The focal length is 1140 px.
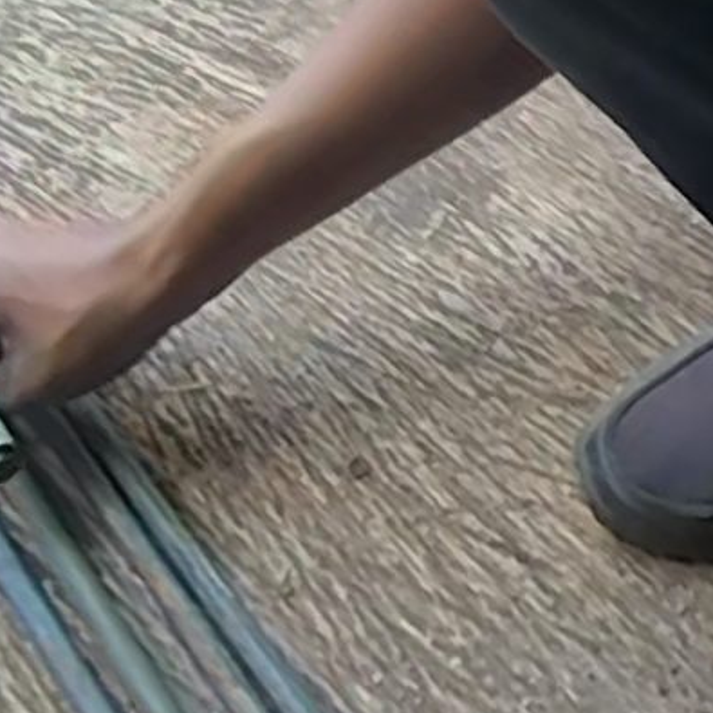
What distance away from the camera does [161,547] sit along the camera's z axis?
18.75 inches

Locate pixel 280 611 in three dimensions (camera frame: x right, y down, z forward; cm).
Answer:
(-2.7, 9.6, 46.4)

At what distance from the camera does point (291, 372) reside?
54.1cm

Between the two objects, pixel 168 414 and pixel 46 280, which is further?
pixel 168 414

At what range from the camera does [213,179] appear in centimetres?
43.9

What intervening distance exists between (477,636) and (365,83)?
0.701 feet

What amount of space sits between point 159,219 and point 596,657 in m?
0.231

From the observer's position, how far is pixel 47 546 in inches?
19.22

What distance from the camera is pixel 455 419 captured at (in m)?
0.509

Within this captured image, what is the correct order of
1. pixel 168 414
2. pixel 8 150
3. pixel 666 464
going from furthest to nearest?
pixel 8 150
pixel 168 414
pixel 666 464

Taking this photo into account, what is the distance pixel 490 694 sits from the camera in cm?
43.0

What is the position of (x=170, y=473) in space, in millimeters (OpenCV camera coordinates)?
(-77, 48, 512)

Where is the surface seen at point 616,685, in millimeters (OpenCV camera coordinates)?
(95, 118, 424)

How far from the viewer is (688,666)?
42.4 centimetres

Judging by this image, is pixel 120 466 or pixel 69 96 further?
pixel 69 96

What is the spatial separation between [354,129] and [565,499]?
17.5 cm

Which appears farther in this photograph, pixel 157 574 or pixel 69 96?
pixel 69 96

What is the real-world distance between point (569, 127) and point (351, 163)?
0.716 feet

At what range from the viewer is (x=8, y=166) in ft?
2.175

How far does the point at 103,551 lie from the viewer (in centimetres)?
49.1

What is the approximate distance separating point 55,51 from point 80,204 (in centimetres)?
15.5

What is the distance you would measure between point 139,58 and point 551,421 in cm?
37.6

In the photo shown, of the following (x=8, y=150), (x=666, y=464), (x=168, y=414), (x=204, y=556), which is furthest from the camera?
(x=8, y=150)
